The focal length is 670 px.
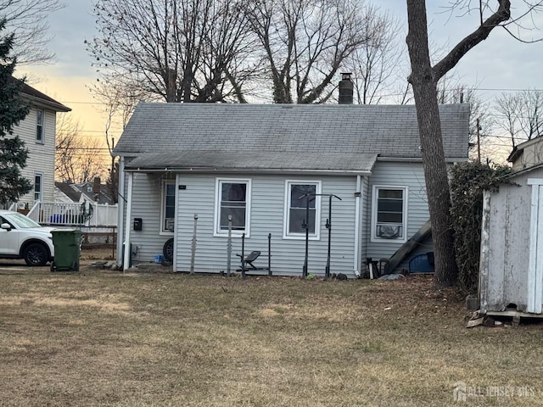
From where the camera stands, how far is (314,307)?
11.1 m

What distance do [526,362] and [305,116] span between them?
42.9 ft

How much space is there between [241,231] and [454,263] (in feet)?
19.5

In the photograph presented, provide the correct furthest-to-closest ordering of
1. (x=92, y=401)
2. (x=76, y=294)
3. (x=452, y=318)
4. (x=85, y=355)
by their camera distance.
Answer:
(x=76, y=294) → (x=452, y=318) → (x=85, y=355) → (x=92, y=401)

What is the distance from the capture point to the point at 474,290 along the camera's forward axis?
10773 mm

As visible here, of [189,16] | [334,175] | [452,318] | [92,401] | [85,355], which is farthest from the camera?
[189,16]

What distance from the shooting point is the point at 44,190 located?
98.8ft

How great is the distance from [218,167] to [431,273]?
5.63 metres

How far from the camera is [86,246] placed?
2608 centimetres

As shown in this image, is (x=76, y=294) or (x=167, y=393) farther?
(x=76, y=294)

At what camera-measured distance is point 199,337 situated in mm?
8422

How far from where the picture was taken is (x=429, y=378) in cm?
630

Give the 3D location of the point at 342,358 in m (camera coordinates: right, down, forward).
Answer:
(0.77, 1.69, 7.32)

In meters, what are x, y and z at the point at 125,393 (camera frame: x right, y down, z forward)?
(-1.24, 1.62, 5.70)

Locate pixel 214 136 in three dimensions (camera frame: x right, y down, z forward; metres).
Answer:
(-1.62, -1.88, 18.91)

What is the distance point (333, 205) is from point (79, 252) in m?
6.41

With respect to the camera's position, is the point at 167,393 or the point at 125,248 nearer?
the point at 167,393

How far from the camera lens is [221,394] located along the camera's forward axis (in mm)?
5730

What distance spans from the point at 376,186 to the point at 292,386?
38.8 ft

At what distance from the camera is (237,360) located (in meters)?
7.13

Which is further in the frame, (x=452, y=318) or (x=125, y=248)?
(x=125, y=248)

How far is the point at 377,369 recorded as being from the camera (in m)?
6.71

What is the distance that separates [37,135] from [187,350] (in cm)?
2441
